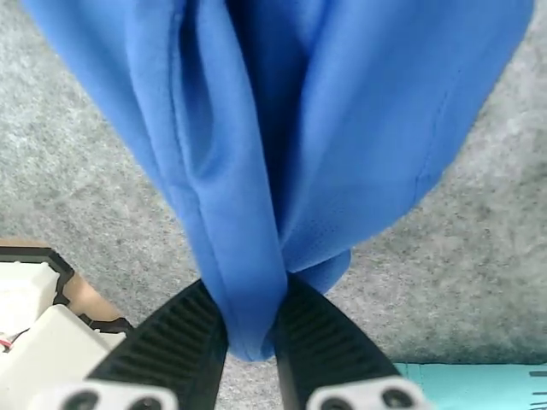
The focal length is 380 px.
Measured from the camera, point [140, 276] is 19 cm away.
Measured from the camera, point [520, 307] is 17 cm away.
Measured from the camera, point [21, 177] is 17 cm away.
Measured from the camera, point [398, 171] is 13 cm away.
